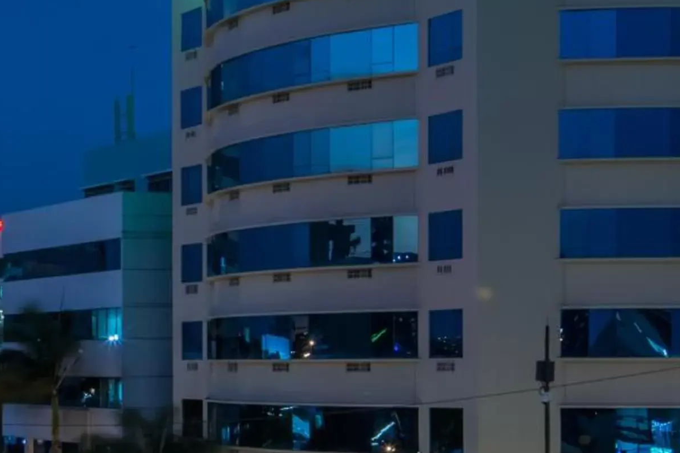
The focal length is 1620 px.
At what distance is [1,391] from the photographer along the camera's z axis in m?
75.1

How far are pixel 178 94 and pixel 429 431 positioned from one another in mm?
22714

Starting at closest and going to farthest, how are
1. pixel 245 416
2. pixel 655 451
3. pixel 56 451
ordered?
pixel 655 451
pixel 245 416
pixel 56 451

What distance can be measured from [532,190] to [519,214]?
886 mm

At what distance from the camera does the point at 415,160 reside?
171 feet

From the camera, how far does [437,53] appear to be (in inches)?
2012

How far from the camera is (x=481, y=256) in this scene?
1928 inches

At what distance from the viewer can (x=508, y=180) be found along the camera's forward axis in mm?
49221

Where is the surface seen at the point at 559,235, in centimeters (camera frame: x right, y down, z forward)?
(669, 28, 4926)

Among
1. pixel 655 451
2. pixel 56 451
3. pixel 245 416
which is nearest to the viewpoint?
pixel 655 451

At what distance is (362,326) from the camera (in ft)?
175

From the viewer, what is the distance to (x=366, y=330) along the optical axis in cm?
5327

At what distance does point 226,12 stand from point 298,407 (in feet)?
48.2

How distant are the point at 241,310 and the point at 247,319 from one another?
0.54 meters

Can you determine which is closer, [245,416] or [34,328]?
[245,416]

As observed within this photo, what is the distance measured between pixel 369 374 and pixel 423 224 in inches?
215

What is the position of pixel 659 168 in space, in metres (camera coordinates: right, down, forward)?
(9.78, -1.81, 49.13)

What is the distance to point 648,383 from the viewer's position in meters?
48.5

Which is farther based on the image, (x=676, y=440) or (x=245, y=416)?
(x=245, y=416)

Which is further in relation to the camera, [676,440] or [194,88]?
[194,88]

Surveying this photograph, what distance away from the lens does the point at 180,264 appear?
66741 mm

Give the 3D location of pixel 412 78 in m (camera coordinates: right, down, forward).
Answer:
(2.35, -4.74, 52.25)

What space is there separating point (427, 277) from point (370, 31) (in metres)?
8.42
